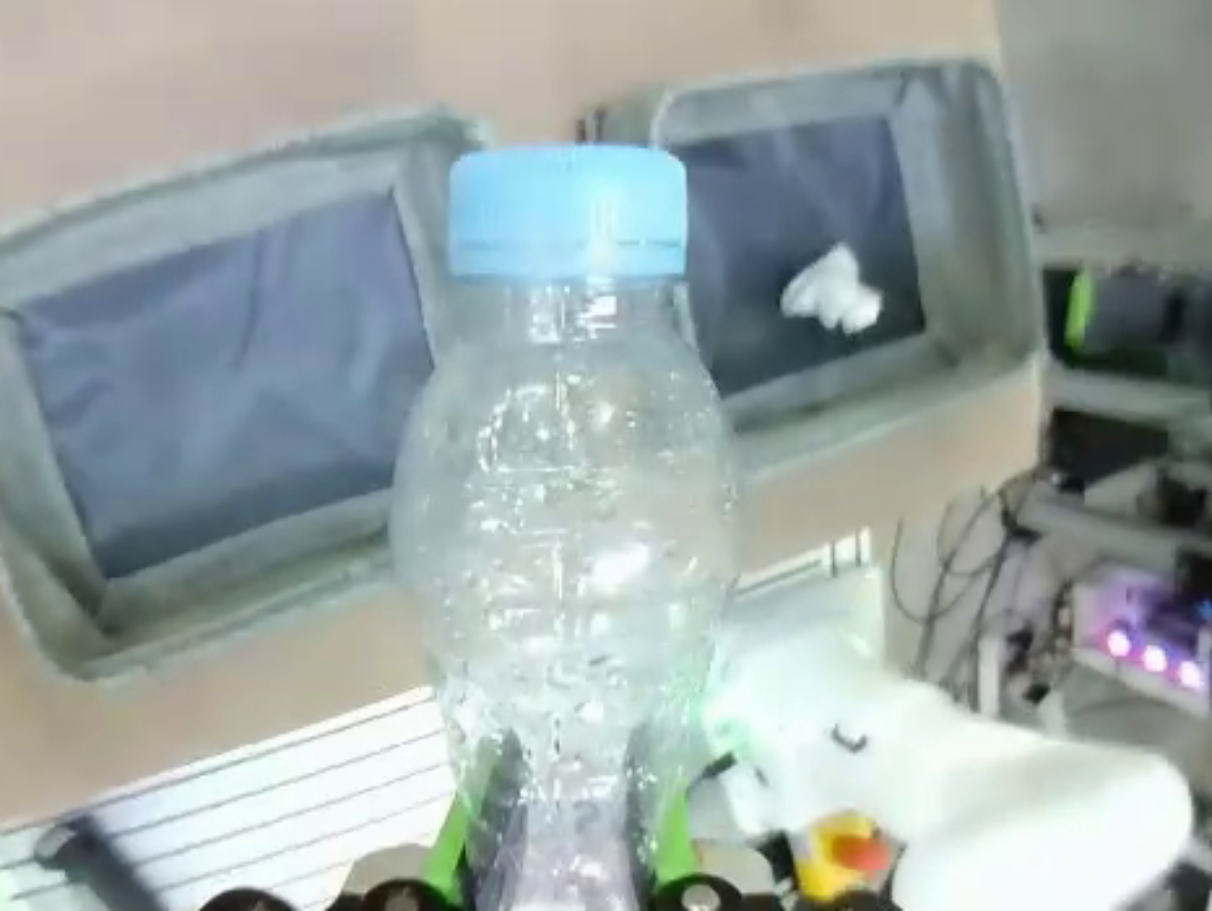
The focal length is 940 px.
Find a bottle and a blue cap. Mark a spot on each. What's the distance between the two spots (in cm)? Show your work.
Bottle: at (563, 490), depth ≈ 9.8 cm
Blue cap: at (539, 212), depth ≈ 9.7 cm
Gap in the image plane ≈ 3.0 cm
Depth gap = 9.8 - 9.7 = 0.1 cm
Total distance = sqrt(gap in the image plane^2 + depth gap^2) = sqrt(3.0^2 + 0.1^2) = 3.0 cm
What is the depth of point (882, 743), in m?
0.661
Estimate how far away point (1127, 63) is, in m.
1.941
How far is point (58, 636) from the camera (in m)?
0.424
